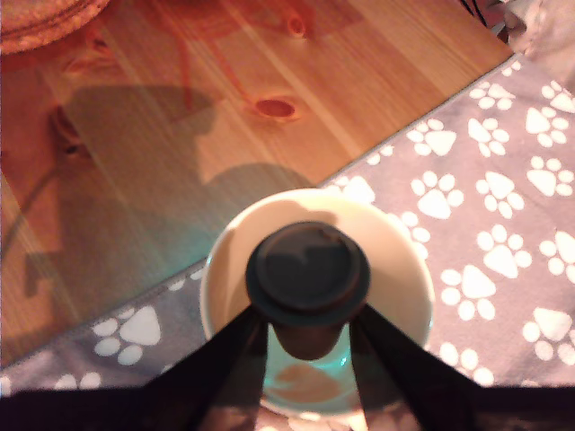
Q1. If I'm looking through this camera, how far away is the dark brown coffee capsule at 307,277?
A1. 4.0 in

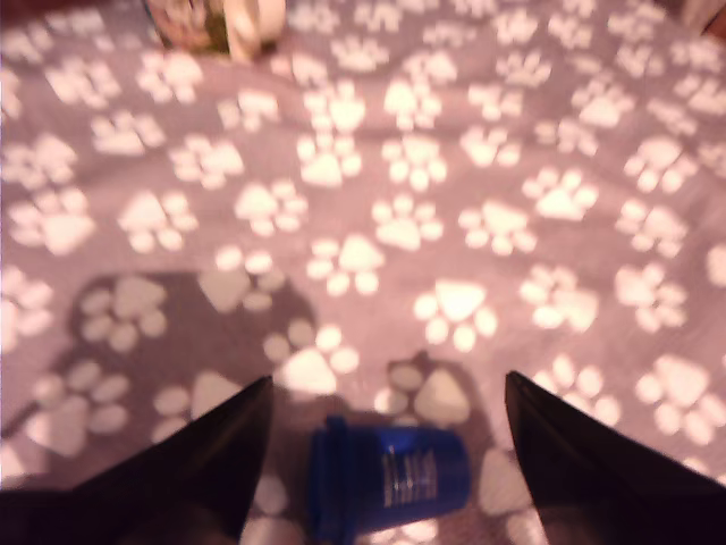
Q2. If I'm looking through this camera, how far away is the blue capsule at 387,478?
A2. 5.5 in

